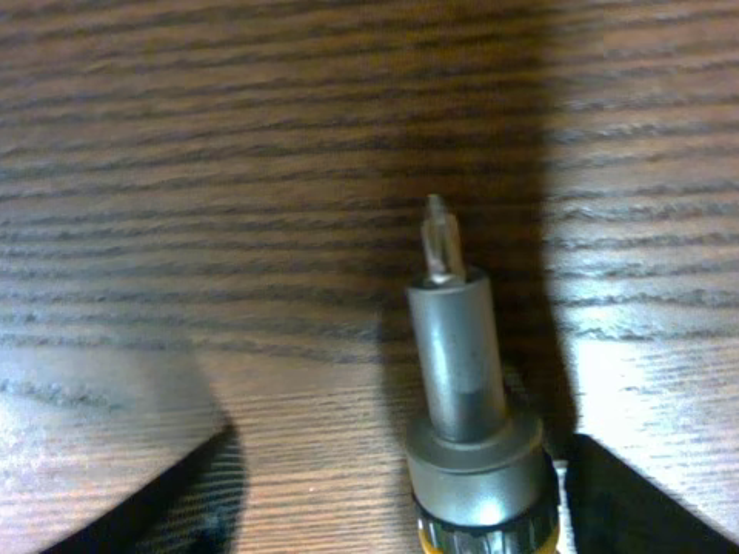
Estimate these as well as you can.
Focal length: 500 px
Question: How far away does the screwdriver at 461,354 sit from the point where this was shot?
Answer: 7cm.

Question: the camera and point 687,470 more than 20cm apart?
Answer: No.

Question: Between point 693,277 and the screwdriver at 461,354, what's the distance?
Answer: 5cm.

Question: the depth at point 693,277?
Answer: 8cm.

